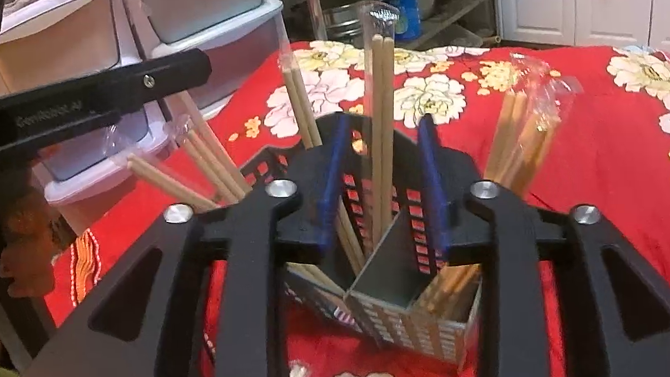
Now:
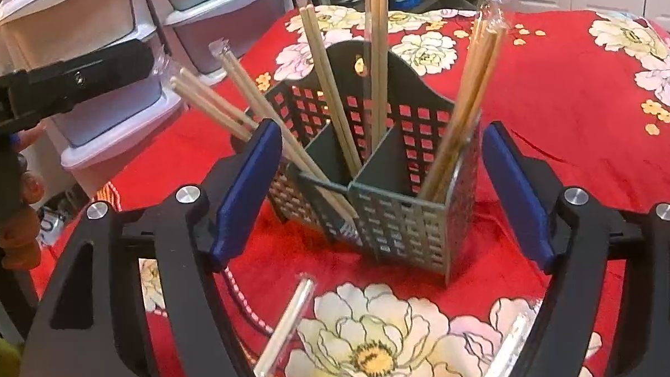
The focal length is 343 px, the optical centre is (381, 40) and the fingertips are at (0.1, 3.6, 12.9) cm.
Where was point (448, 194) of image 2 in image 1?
[470, 314]
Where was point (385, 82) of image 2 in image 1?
[389, 165]
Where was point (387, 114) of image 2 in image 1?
[392, 199]
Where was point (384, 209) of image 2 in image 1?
[390, 316]
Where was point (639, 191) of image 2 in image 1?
out of view
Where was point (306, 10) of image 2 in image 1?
[288, 73]
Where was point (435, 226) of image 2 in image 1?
[450, 341]
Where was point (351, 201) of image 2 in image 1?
[350, 306]
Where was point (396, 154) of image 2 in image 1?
[403, 241]
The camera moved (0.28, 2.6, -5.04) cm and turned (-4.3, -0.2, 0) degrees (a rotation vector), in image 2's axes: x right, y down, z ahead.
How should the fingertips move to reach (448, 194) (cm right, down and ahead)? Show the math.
In image 1: (470, 314)
Lens distortion: too large to triangulate
Depth ≈ 16.5 cm
Right of the camera ≈ 3.5 cm
Down from the camera ≈ 8.1 cm
Offset = (right, down, depth) − fingertips = (3.5, 8.1, 16.5) − (0.1, 3.6, 12.9) = (3.4, 4.5, 3.6) cm
Between the fingers? no
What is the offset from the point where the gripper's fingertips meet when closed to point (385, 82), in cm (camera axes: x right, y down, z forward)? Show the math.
In image 1: (389, 165)
Lens distortion: too large to triangulate
Depth ≈ 22.8 cm
Right of the camera = (x − centre x) × depth ÷ focal length = (385 − 381) × 22.8 ÷ 343 = 0.3 cm
Down from the camera = (y − centre y) × depth ÷ focal length = (82 − 40) × 22.8 ÷ 343 = 2.8 cm
Offset = (right, down, depth) − fingertips = (0.3, 2.8, 22.8) − (0.1, 3.6, 12.9) = (0.2, -0.8, 9.9) cm
Between the fingers? no
